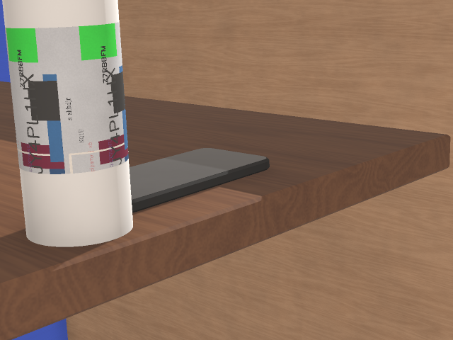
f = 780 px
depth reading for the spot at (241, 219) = 0.486 m
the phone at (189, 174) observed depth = 0.528 m
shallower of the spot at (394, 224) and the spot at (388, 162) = the spot at (388, 162)
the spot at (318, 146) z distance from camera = 0.639 m
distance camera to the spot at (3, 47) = 1.453 m
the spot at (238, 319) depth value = 1.269 m
